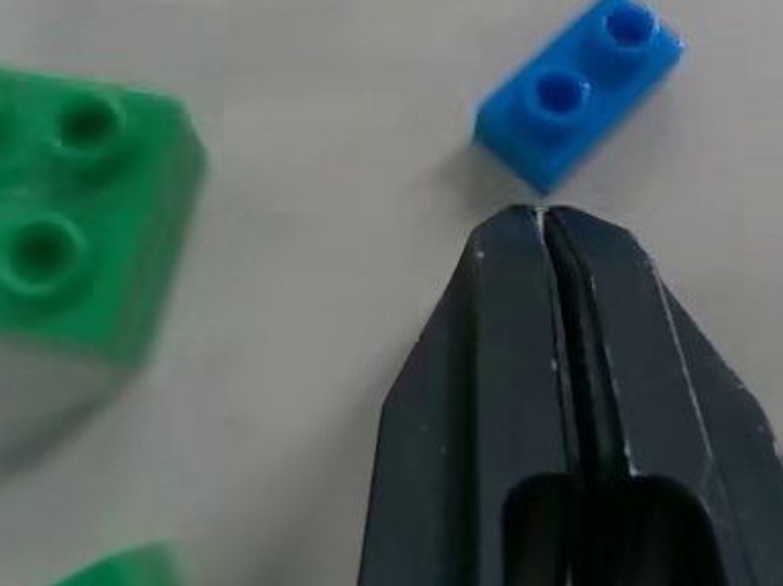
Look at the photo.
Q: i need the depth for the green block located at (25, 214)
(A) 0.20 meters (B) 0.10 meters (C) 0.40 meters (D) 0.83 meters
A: (B)
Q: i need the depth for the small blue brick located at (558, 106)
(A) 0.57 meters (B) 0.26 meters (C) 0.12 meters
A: (C)
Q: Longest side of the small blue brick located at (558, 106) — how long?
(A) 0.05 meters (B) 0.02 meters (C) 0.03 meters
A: (C)
